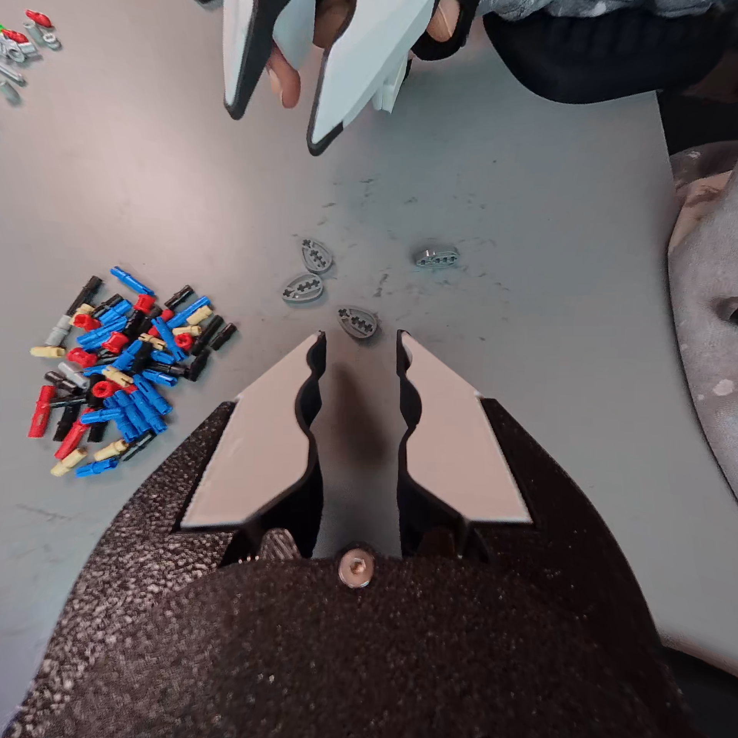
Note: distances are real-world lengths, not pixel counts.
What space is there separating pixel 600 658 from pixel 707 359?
7.49 inches

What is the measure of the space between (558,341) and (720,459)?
0.10 metres

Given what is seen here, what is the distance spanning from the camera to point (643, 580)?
0.14 meters

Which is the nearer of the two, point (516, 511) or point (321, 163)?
point (516, 511)

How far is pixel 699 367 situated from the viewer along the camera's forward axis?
6.41 inches

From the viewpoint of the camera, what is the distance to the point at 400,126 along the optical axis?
0.21 m

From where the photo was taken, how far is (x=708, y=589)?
14.5 centimetres

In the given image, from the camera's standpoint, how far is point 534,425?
16.1 cm

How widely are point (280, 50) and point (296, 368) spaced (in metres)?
0.15

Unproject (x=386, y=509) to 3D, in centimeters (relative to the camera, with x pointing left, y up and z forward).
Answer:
(-0.8, -6.6, 14.5)

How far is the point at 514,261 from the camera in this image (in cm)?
18.6

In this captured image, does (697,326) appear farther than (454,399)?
Yes

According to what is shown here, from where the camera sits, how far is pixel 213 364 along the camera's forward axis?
0.517 feet

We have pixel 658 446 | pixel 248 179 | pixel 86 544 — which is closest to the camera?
pixel 86 544

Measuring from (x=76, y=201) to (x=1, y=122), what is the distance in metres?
0.08

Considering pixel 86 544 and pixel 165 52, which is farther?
pixel 165 52

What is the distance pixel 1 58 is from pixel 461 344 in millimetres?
342

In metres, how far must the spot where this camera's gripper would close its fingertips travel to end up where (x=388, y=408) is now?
0.04

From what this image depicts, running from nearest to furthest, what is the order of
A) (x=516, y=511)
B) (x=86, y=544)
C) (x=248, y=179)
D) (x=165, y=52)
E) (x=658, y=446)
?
(x=516, y=511)
(x=86, y=544)
(x=658, y=446)
(x=248, y=179)
(x=165, y=52)

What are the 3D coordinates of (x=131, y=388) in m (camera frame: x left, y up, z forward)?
(0.113, -0.009, 0.147)

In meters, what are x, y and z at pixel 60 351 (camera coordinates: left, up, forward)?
(0.149, 0.009, 0.150)

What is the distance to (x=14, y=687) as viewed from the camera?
4.67 inches

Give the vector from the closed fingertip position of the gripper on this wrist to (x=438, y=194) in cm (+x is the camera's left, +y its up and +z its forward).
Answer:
(-4.4, 9.6, 4.3)

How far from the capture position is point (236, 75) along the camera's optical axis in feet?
0.36

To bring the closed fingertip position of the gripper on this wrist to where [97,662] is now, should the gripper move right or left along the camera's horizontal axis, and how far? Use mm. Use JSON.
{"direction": "left", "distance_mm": 38}

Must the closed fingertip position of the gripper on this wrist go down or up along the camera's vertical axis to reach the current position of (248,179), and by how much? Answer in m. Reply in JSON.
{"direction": "up", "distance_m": 0.101}
